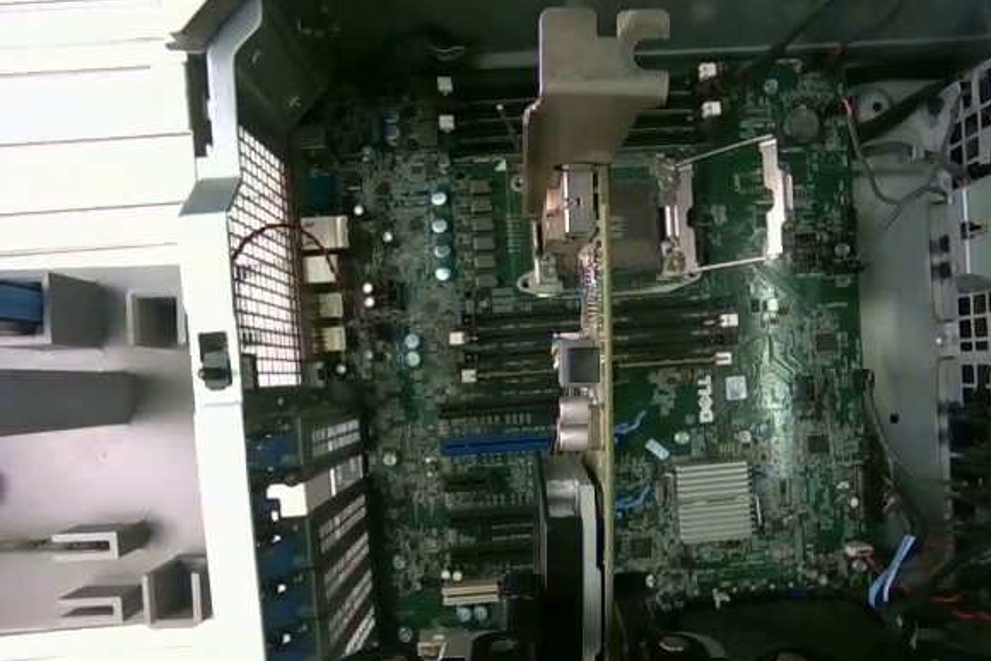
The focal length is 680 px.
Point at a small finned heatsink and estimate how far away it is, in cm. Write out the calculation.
Pixel: (713, 499)
Edges: (710, 462), (717, 543)
Size in pixels = sqrt((717 - 710)^2 + (543 - 462)^2) = 81 px
Real size: about 4.6 cm
Depth = focal length * real size / size in pixels = 680 * 4.6 / 81 = 38.6 cm
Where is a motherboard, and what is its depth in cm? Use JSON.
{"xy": [769, 366], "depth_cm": 38.3}
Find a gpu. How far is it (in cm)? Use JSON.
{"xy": [592, 485], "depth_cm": 14.5}
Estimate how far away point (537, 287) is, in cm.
37.5
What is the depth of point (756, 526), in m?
0.383
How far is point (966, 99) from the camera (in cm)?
37.6
